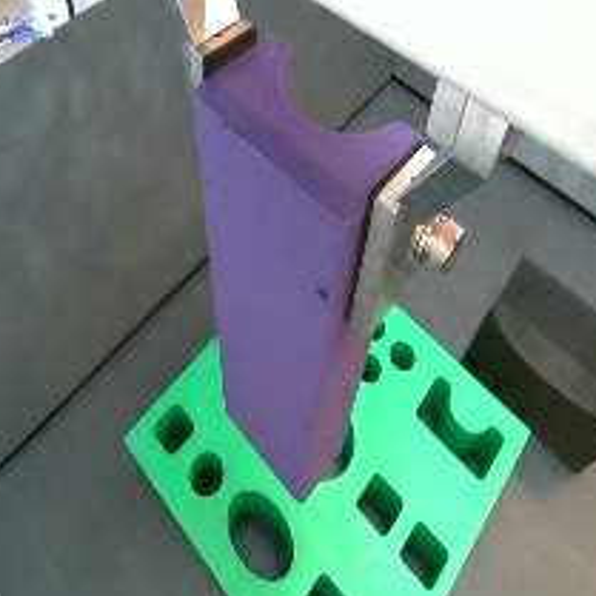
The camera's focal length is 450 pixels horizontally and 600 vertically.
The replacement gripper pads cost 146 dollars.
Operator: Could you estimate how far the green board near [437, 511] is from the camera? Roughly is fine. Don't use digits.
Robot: Thirty-two centimetres
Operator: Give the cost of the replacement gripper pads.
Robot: 146 dollars
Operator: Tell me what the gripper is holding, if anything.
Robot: A purple block with a curved notch.
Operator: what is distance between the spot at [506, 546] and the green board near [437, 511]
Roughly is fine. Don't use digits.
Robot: Nine centimetres
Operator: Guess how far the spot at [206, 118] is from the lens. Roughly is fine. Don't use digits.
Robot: Thirteen centimetres
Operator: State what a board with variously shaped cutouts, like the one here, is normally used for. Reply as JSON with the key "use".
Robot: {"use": "fitting matching shaped pieces into its holes"}
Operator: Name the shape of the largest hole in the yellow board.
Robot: The board is green; its largest clear hole is oval.
